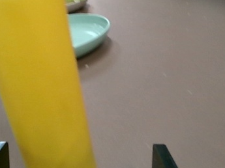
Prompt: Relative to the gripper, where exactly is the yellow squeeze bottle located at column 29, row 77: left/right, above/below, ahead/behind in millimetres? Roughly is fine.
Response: left: 22 millimeters, up: 56 millimeters, back: 41 millimeters

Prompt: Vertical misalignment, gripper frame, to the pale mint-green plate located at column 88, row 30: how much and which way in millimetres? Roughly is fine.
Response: up: 74 millimeters

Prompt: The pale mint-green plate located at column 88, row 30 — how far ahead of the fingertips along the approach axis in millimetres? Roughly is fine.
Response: about 302 millimeters

